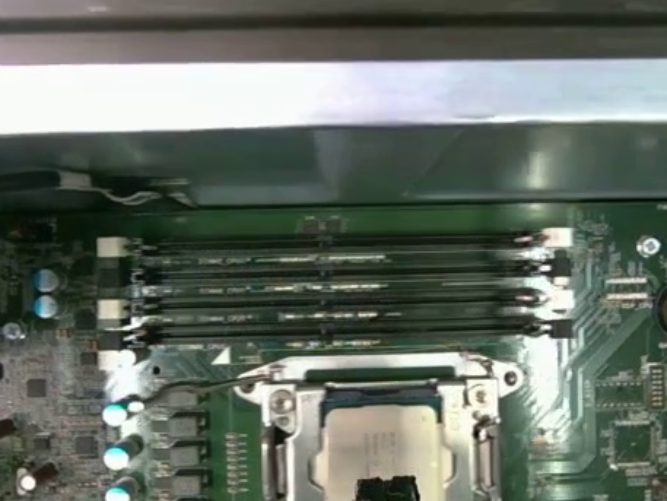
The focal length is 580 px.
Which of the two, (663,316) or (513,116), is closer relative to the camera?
(513,116)

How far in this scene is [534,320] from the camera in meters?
0.203

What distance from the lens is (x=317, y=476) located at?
198 mm

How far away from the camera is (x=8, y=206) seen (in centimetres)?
19.8

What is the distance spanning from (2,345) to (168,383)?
0.061 m

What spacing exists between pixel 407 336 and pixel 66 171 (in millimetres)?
122

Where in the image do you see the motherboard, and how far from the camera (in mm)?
(629, 415), 207 mm

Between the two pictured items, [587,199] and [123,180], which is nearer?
[123,180]

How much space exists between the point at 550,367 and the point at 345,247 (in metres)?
0.087

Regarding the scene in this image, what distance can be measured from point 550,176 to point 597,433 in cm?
10.4

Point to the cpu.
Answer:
(390, 441)

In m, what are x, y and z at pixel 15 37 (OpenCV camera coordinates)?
(-0.031, -0.021, 0.059)

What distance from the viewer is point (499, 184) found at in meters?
0.176

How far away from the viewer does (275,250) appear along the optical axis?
0.681 feet

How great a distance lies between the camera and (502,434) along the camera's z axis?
0.206 m

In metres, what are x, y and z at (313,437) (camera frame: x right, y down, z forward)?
(-0.007, 0.065, 0.199)

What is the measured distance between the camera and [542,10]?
5.8 cm

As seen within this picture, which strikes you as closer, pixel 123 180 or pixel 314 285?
pixel 123 180

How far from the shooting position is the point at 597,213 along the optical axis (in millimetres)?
210
